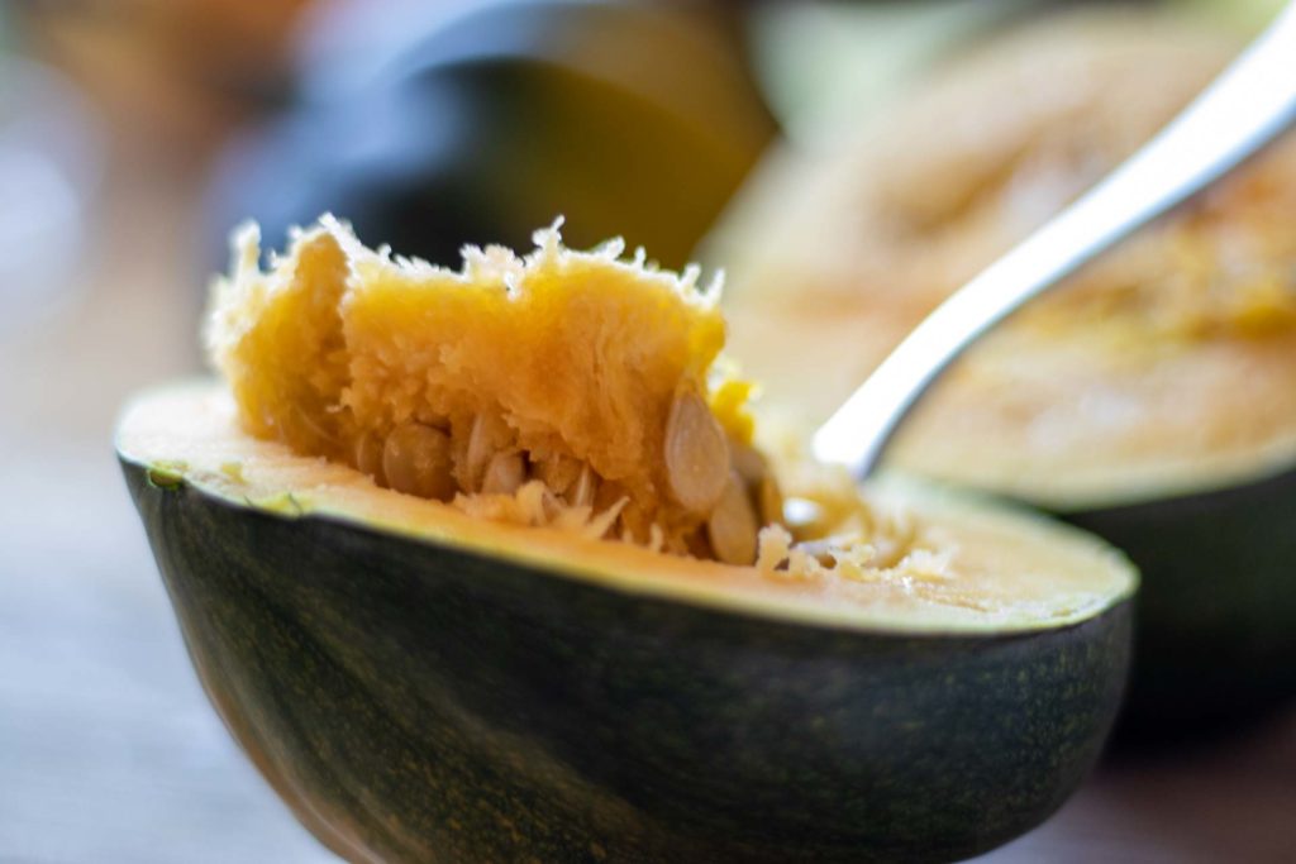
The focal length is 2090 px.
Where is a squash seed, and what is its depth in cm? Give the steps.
Pixel: (695, 453)
Edges: (687, 390), (703, 514)
Size in the image = √((703 - 687)² + (514 - 390)²) = 125 px
Actual size ≈ 1.5 cm
Distance = focal length · actual size / size in the image = 2090 · 1.5 / 125 = 25.1 cm
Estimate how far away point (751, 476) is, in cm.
26.8
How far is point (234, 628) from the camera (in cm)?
24.4
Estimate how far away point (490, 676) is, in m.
0.229
